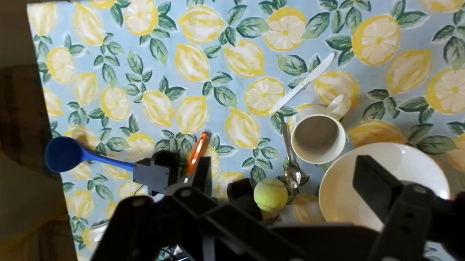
straight-line distance the silver spoon seen at x=293, y=175 to the white plastic knife seen at x=302, y=84 ... 17.6 centimeters.
the tennis ball seen at x=270, y=195_width ... 6.5 centimeters.
